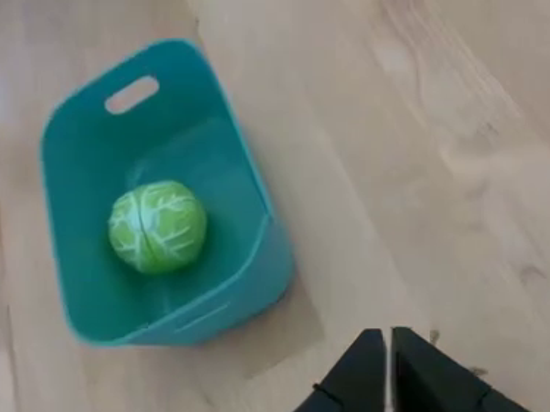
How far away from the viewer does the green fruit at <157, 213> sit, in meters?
0.232 m
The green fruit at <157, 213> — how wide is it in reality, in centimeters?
4.8 cm
